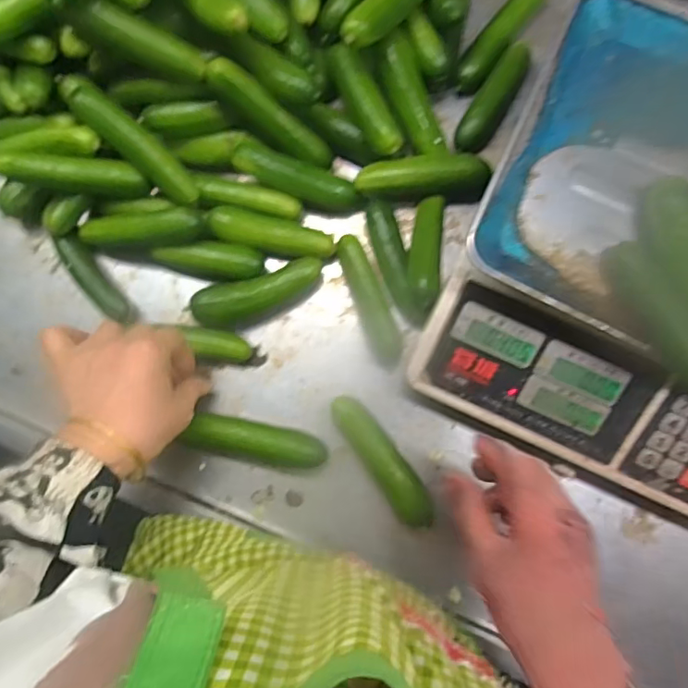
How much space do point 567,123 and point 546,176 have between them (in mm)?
43

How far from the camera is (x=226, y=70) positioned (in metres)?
0.433

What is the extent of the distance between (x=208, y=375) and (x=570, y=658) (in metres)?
0.340

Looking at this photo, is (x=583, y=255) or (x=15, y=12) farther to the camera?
(x=15, y=12)

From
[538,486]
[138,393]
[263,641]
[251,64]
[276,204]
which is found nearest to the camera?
[263,641]

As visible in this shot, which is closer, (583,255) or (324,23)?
(583,255)

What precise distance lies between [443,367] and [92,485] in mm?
266

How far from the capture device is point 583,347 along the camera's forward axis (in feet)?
1.369

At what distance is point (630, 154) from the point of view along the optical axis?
39.8cm

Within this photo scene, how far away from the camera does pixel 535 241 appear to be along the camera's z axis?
39.8 centimetres

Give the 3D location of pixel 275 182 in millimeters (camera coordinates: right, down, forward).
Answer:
(-60, -140, 473)

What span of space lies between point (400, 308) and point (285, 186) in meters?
0.147

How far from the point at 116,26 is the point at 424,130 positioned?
10.11 inches

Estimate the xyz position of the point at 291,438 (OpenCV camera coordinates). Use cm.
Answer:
(-4.4, 7.9, 46.4)

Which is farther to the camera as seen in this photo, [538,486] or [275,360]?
[275,360]

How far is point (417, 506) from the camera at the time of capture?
1.491 feet

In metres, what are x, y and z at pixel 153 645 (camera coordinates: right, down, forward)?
(-0.065, 0.102, 0.190)

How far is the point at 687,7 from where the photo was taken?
0.502 metres

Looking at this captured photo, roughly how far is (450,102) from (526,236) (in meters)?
0.194

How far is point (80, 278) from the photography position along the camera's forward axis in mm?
490

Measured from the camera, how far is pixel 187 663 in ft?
0.614

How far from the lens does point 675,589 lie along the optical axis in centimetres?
46.6

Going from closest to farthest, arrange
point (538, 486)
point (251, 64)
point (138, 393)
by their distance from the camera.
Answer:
1. point (538, 486)
2. point (138, 393)
3. point (251, 64)
